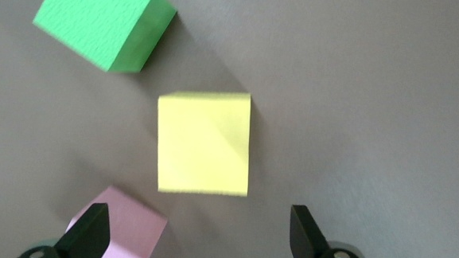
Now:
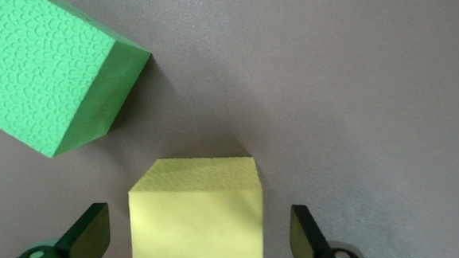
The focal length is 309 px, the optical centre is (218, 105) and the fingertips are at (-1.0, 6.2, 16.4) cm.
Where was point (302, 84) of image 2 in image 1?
[291, 39]
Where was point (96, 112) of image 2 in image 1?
[137, 47]
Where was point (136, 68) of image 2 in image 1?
[165, 20]
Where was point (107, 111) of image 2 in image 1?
[143, 50]
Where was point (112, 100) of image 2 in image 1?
[147, 42]
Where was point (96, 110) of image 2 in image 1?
[137, 44]
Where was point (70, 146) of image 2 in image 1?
[119, 67]
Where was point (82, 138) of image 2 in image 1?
[126, 64]
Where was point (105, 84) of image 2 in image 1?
[145, 26]
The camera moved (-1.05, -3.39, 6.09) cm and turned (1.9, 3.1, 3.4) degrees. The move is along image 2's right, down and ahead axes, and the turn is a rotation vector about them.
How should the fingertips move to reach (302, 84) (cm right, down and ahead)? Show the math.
In image 1: (291, 39)
Lens distortion: small
With the camera's turn undone = (291, 39) rotated by (-1.9, -3.1, -3.4) degrees = (269, 47)
Parallax in y = 47 - 84 = -37 px
Pixels from centre = 47 - 105 = -58 px
Depth = (focal length · move down - pixels from centre · move ahead) / parallax = (309 · (-3.39) - (-58) · 6.09) / (-37) = (-1047.51 - (-353.22)) / (-37) = -694.29 / (-37) = 18.8 cm
Right of the camera = (x - centre x) · depth / focal length = (302 - 218) · 18.8 / 309 = 5.1 cm
Down from the camera = (y - centre y) · depth / focal length = (84 - 105) · 18.8 / 309 = -1.3 cm
From the fingertips = (right, down, depth) - fingertips = (5.1, -1.3, 18.8) - (-1.0, 6.2, 16.4) = (6.1, -7.5, 2.4) cm
Is that point where the fingertips would close? no
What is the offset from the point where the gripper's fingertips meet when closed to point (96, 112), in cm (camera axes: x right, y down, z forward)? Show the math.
In image 1: (137, 47)
Lens distortion: small
With the camera's turn undone = (137, 47) rotated by (-1.9, -3.1, -3.4) degrees = (116, 62)
Parallax in y = 62 - 112 = -50 px
Pixels from centre = 62 - 105 = -43 px
Depth = (focal length · move down - pixels from centre · move ahead) / parallax = (309 · (-3.39) - (-43) · 6.09) / (-50) = (-1047.51 - (-261.87)) / (-50) = -785.64 / (-50) = 15.7 cm
Right of the camera = (x - centre x) · depth / focal length = (96 - 218) · 15.7 / 309 = -6.2 cm
Down from the camera = (y - centre y) · depth / focal length = (112 - 105) · 15.7 / 309 = 0.4 cm
From the fingertips = (right, down, depth) - fingertips = (-6.2, 0.4, 15.7) - (-1.0, 6.2, 16.4) = (-5.2, -5.8, -0.7) cm
Is that point where the fingertips would close? no
